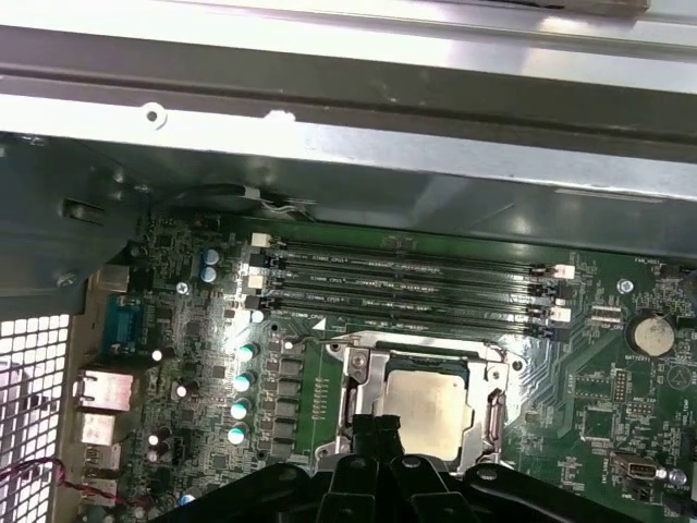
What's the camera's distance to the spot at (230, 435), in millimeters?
214 millimeters
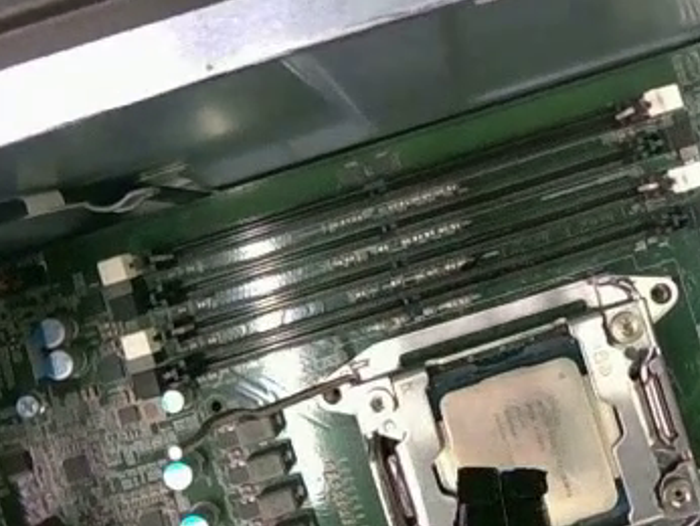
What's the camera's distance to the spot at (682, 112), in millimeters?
204 millimeters
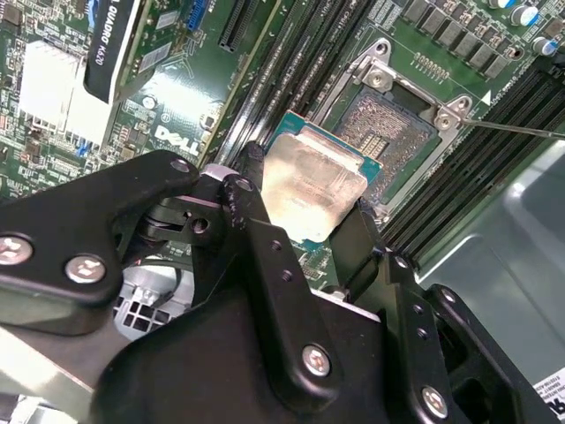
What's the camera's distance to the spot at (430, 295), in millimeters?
112 millimeters
